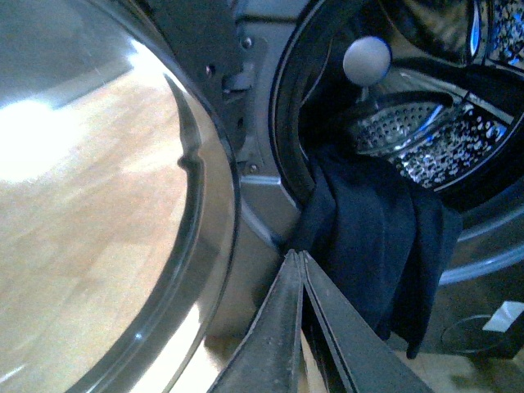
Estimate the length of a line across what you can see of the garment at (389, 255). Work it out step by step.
True size ≈ 22.2 cm
Endpoints: (298, 223), (441, 274)
Apparent size = √((441 − 298)² + (274 − 223)²) = 152 px
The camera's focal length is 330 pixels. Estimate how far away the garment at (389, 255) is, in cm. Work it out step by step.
Distance = focal length × true size ÷ apparent size = 330 × 22.2 ÷ 152 = 48.2 cm
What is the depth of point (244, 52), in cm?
33.3
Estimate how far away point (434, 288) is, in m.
0.480
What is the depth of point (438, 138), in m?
0.762
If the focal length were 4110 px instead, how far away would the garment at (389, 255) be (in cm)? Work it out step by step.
Distance = focal length × true size ÷ apparent size = 4110 × 22.2 ÷ 152 = 600.3 cm
